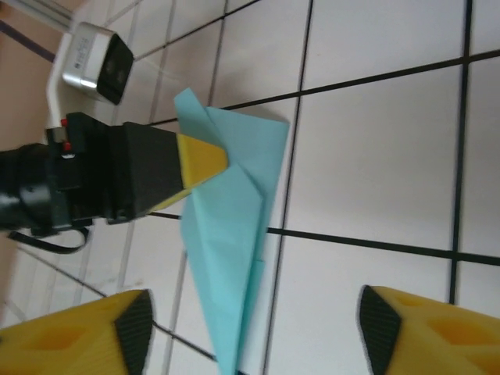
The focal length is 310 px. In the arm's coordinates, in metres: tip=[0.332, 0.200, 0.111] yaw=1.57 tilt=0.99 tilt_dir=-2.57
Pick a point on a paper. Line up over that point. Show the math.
Paper: at (226, 215)
Where the gripper would land: (374, 297)
Gap right in the image ~ -0.101 m
Gap up in the image ~ 0.061 m
Image right, in the arm's axes = (cos(yaw), sin(yaw)) = (cos(1.57), sin(1.57)) = (0.001, 1.000)
Image up, in the arm's axes = (-sin(yaw), cos(yaw)) = (-1.000, 0.001)
Move = gap right * image right + gap up * image up = -0.101 * (0.001, 1.000) + 0.061 * (-1.000, 0.001) = (-0.061, -0.101) m
New position = tip + move = (0.332, 0.200) + (-0.061, -0.101) = (0.271, 0.099) m
Length of the move = sqrt((-0.061)**2 + (-0.101)**2) = 0.118 m
Lined up already (within 0.02 m)? 0.118 >= 0.02, so no
